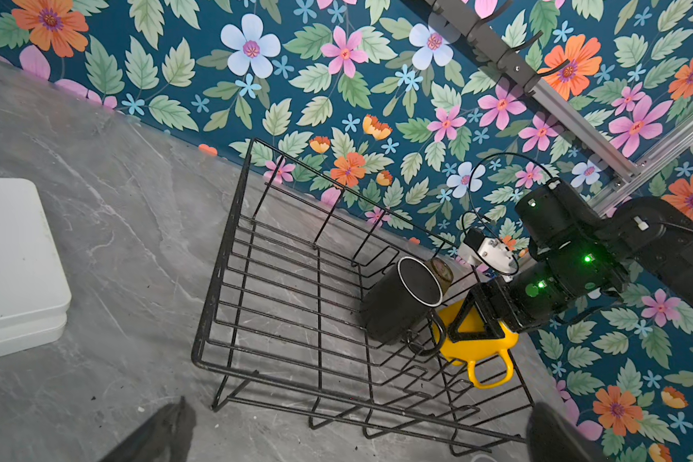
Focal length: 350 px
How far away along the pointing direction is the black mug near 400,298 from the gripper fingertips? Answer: Approx. 317 mm
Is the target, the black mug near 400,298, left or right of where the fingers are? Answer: Right
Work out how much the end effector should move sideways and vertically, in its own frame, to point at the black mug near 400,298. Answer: Right by 62 mm; down by 204 mm
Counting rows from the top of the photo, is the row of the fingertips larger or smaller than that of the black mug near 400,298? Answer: Larger
